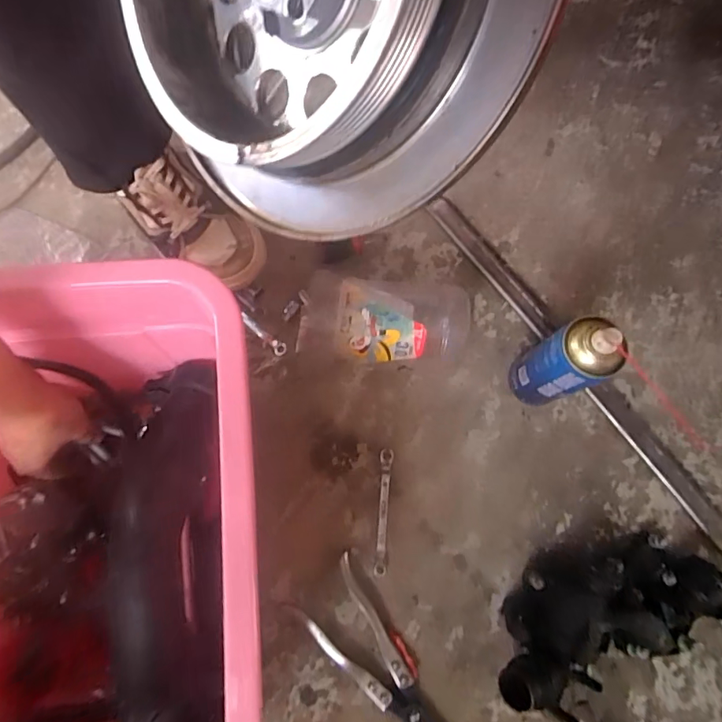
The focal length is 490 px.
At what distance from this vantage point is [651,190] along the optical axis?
714mm

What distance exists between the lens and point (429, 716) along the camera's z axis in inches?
20.97

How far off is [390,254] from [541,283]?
0.21 meters

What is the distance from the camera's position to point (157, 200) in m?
0.56

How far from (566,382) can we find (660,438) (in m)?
0.21

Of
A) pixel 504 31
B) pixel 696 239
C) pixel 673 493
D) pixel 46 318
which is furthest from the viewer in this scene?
pixel 696 239

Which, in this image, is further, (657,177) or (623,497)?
(657,177)

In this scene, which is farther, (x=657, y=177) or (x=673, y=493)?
(x=657, y=177)

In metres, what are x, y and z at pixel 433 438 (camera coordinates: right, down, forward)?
(0.089, 0.096, 0.609)

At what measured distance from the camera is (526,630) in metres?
0.54

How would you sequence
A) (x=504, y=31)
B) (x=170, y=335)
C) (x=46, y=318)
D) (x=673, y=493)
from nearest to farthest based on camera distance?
(x=504, y=31) < (x=46, y=318) < (x=170, y=335) < (x=673, y=493)

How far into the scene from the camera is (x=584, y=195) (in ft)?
2.36

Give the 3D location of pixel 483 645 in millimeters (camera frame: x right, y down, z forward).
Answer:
(136, 319, 558)

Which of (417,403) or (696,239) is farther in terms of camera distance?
(696,239)

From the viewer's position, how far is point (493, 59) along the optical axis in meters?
0.19

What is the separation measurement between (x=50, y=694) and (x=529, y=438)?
57.6 centimetres

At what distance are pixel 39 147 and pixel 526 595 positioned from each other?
88.6 cm

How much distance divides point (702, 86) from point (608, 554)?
2.320 feet

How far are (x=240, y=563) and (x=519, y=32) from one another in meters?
0.30

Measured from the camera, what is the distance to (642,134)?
737 mm

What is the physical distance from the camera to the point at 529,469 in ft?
2.01

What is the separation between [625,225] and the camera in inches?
27.65

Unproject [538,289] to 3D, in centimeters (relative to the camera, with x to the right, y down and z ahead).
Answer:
(23.6, -9.5, 66.4)
